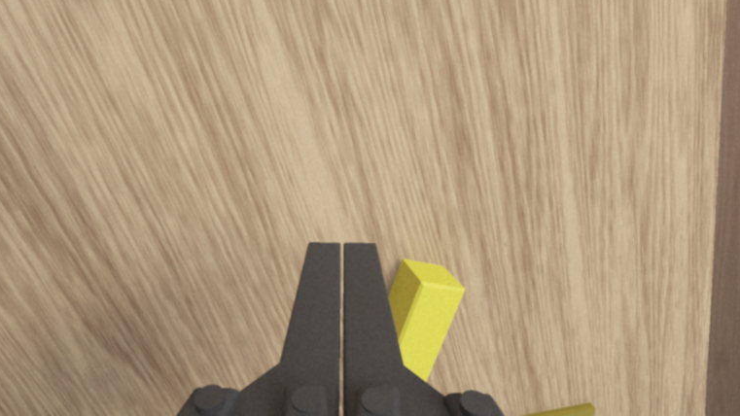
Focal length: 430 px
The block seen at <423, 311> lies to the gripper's right.
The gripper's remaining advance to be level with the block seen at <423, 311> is 2 inches.
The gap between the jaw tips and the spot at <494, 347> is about 6 inches.
